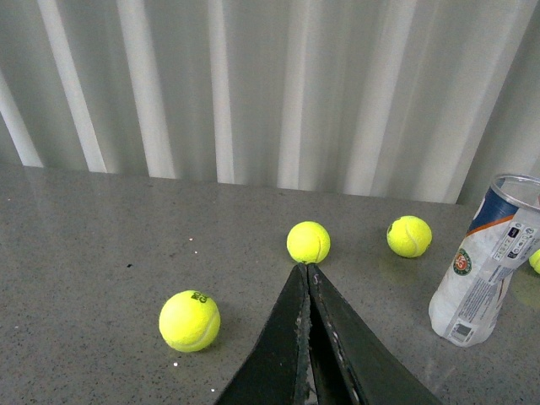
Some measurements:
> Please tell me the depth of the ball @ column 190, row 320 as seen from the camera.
I'd estimate 353 mm.
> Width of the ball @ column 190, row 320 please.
About 65 mm across.
